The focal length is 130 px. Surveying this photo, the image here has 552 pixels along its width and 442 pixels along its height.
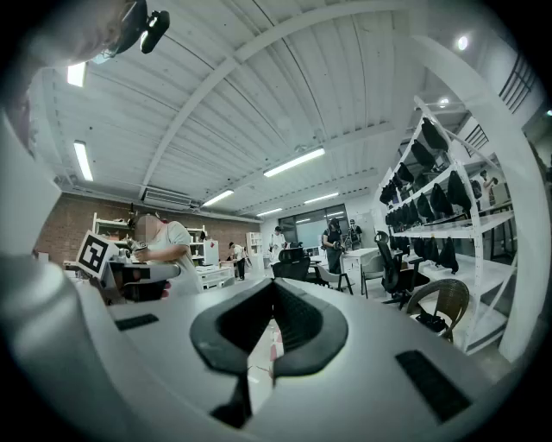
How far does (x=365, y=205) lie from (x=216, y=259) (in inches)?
221.80

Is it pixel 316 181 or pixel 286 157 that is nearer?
pixel 286 157

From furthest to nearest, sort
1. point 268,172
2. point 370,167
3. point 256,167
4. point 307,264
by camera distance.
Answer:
1. point 370,167
2. point 256,167
3. point 268,172
4. point 307,264

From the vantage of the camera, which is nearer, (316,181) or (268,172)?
(268,172)

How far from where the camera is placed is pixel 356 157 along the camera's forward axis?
2.676m

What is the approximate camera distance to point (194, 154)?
2023 mm

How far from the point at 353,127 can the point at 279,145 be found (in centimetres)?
136.0

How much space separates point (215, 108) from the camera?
51.42 inches

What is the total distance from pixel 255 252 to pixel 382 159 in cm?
513.2

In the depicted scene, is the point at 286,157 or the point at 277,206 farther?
the point at 277,206

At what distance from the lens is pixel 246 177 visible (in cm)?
306.9

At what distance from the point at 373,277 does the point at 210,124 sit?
3.411m

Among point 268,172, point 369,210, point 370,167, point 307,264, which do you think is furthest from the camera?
point 369,210

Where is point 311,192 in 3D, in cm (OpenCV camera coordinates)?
(117.8, -79.4, 414.5)

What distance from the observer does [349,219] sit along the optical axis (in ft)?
14.273

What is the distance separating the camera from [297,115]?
1.585 m

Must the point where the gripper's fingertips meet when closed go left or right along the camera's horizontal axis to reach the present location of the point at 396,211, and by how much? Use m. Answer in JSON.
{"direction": "right", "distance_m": 1.786}

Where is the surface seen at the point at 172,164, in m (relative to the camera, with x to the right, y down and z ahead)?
(-2.090, -1.043, 2.108)

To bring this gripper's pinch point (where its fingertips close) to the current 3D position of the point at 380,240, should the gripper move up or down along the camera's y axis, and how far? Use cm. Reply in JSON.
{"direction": "down", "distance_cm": 26.2}

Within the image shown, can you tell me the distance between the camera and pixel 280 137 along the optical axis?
6.602 feet

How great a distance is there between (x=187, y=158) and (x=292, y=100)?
207.5 centimetres

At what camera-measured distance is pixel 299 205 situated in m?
4.843

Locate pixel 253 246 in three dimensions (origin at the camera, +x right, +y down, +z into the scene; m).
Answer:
(-0.875, 1.164, 4.887)

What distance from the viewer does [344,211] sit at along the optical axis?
4.482m

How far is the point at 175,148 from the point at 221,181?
4.664 ft

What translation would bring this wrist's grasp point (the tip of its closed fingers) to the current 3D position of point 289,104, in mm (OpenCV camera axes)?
(185, -1535, 1294)

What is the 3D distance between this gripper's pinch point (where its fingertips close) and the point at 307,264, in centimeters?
164.3
